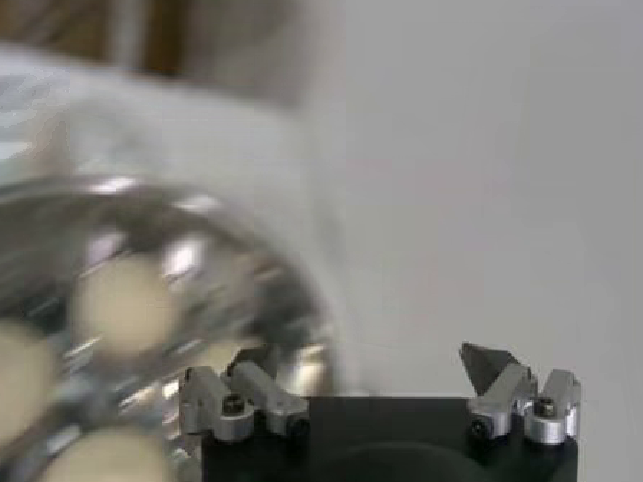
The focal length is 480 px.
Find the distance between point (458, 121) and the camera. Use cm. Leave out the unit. 52.6
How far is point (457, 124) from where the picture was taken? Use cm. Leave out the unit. 52.7
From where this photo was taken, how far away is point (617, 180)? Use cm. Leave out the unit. 37.8
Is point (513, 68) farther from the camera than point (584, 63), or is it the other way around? point (513, 68)
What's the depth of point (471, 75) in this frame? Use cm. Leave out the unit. 52.7
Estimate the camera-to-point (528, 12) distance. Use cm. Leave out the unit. 48.7
